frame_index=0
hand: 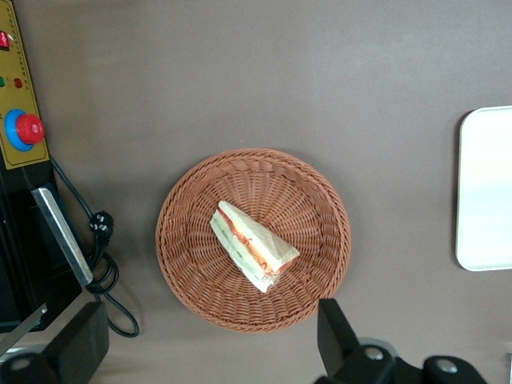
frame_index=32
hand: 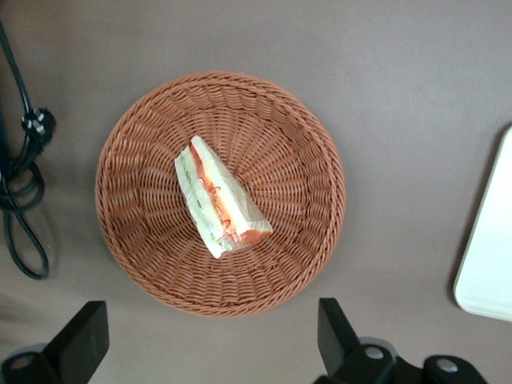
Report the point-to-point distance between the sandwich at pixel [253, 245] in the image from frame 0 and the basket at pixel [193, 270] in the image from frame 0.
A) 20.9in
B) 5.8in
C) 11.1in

B

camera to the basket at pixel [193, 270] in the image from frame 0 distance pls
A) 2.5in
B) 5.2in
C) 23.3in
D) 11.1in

C

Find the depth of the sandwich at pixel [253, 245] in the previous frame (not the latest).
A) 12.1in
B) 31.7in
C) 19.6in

C

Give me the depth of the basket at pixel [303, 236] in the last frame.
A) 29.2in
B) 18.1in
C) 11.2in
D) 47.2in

B

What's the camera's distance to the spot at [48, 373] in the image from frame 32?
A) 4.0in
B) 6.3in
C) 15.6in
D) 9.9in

A

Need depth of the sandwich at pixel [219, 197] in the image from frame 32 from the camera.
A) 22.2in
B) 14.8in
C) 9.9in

B

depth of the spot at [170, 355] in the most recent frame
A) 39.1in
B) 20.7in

B

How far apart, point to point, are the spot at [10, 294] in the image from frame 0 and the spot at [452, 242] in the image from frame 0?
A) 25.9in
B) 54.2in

A

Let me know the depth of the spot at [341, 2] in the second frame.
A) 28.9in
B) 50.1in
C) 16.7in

C

